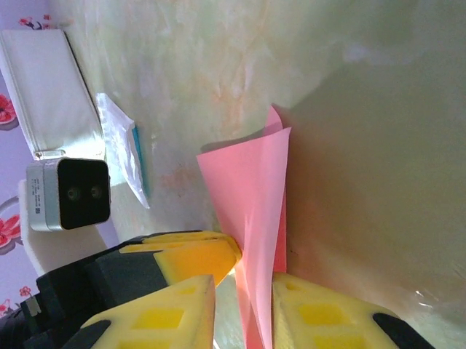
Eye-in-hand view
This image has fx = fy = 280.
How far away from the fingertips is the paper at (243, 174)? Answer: Measured at the fingertips, my distance to the paper at (243, 174) is 6 cm.
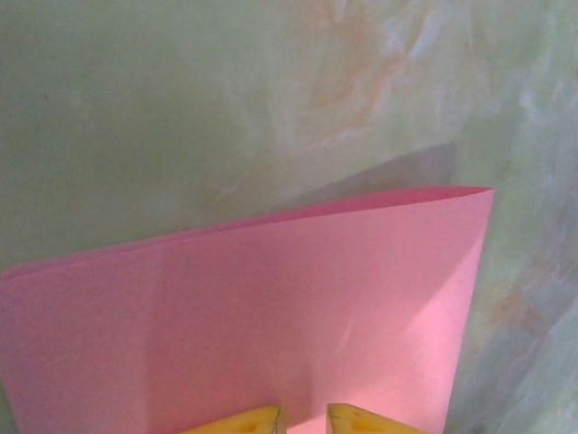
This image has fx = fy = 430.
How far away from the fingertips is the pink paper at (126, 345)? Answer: Measured at the fingertips, my distance to the pink paper at (126, 345) is 4 cm.
